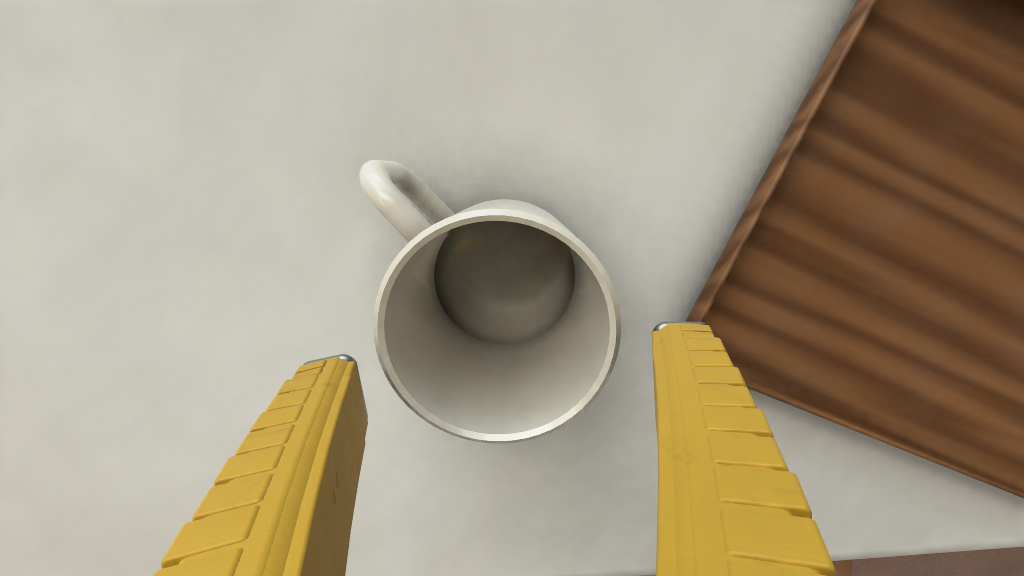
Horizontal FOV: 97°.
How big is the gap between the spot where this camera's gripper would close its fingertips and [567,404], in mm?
30

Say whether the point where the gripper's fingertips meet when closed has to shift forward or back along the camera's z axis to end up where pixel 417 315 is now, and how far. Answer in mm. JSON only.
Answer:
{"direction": "forward", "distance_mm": 47}

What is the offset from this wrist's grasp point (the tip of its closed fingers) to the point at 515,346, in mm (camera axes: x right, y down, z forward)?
(4, 1, 93)

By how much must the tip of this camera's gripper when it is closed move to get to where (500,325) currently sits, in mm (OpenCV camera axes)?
(-4, -11, 93)

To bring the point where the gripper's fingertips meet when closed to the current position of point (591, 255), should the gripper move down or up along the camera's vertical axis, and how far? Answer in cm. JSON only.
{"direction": "up", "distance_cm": 4.3}

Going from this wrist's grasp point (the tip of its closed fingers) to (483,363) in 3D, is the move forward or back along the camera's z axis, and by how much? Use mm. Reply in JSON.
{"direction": "forward", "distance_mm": 69}

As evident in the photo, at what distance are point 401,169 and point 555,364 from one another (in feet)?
0.372

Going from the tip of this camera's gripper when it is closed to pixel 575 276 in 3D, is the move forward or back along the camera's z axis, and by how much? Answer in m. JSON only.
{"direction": "forward", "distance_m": 0.085}

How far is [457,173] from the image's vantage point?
244 mm

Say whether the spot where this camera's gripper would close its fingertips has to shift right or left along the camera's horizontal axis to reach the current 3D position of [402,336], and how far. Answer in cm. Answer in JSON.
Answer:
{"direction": "left", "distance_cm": 4.3}

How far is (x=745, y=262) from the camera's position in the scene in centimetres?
25.0

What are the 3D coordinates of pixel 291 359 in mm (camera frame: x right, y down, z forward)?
(-132, 43, 273)

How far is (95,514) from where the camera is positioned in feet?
0.997

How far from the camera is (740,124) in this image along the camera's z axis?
0.235 metres

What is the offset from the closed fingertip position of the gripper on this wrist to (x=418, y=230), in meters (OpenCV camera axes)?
(-0.032, -0.053, 0.003)

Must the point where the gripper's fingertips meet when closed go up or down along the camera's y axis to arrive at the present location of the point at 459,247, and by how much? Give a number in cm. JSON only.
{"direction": "up", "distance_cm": 5.4}

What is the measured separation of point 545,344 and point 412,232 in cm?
10.6

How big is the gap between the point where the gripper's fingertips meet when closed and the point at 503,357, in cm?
7.9

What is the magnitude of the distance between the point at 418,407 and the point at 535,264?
108mm

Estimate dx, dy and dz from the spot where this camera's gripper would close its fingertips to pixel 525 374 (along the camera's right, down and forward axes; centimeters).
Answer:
(0.9, 1.0, 5.6)
